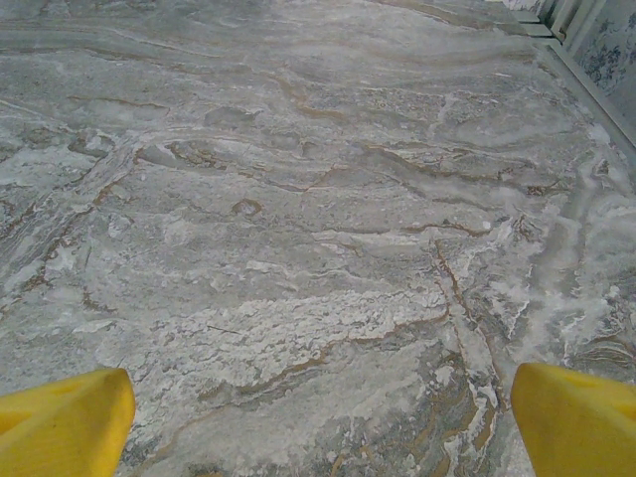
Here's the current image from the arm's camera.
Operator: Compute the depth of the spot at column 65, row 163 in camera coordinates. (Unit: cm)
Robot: Its depth is about 21.3 centimetres.
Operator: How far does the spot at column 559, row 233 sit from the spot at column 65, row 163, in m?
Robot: The distance is about 0.270 metres.
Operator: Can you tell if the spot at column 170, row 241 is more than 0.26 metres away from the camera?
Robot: no
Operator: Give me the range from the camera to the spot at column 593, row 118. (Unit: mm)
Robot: 266 millimetres.
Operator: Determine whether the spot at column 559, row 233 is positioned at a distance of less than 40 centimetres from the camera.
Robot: yes
